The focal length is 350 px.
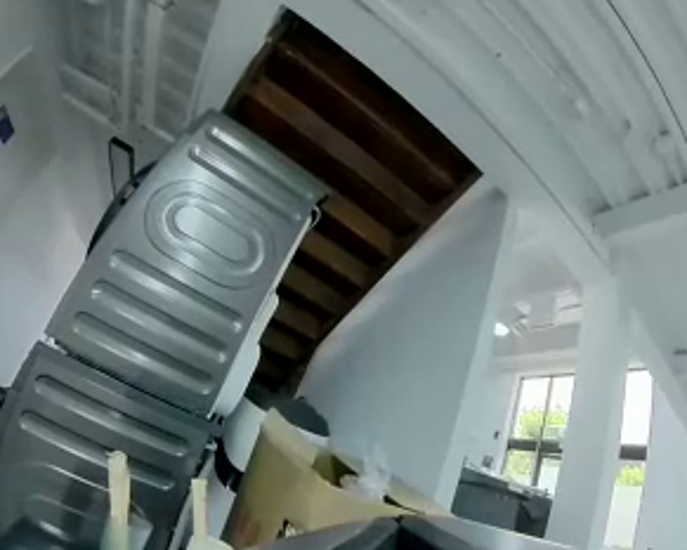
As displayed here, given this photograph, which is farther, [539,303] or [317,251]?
[539,303]

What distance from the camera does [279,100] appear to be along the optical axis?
1.779m

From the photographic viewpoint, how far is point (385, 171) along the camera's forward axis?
78.38 inches

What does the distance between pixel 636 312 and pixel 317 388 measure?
8.017ft

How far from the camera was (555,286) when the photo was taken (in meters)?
2.864

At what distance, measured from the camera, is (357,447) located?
1623mm

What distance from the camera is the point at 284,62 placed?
165.9 cm

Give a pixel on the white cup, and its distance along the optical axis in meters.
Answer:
[204, 544], 0.512 meters

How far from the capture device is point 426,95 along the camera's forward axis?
59.98 inches

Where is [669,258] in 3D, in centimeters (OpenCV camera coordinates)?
(210.5, -20.9, 181.1)

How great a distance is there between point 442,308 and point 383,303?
0.626 metres

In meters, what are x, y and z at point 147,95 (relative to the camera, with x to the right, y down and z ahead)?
(-1.210, -1.139, 2.069)

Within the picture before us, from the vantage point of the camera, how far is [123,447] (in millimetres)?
749

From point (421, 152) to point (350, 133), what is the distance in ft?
1.258

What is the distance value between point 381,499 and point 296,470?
0.866 ft

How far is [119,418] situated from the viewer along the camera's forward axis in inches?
30.20

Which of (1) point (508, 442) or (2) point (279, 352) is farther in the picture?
(1) point (508, 442)

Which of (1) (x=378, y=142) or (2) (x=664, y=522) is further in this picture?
(2) (x=664, y=522)
